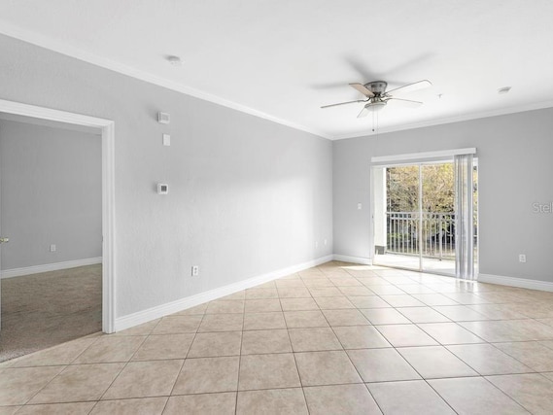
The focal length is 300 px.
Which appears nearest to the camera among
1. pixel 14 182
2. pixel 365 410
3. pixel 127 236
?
pixel 365 410

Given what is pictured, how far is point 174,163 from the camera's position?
3625mm

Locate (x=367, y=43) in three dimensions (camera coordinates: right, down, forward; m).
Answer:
(0.81, -1.45, 2.69)

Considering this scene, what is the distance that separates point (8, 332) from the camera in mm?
3086

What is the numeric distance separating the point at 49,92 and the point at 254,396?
9.80 feet

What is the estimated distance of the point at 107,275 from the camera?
10.0ft

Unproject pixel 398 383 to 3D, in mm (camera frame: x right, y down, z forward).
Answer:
(891, 1281, 2212)

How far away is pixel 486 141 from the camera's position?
4837 mm

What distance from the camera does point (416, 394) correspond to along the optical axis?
2.09m

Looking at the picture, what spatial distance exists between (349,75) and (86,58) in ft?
8.65

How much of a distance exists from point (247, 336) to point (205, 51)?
2.77 m

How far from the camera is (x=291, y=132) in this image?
217 inches

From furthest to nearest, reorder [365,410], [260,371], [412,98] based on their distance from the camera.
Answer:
[412,98]
[260,371]
[365,410]

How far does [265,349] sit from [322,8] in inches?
111

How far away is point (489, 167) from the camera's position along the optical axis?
4.82 meters

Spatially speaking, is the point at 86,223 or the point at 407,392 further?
the point at 86,223

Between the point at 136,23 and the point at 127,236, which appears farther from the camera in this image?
the point at 127,236

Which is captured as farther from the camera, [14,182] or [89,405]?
[14,182]

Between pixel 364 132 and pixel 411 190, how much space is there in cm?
144

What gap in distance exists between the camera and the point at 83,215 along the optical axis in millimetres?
6289

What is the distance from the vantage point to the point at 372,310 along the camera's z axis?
369 centimetres

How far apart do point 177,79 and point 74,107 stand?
1131 millimetres

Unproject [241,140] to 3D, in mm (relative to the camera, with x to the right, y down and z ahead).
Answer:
(-520, -996, 4528)
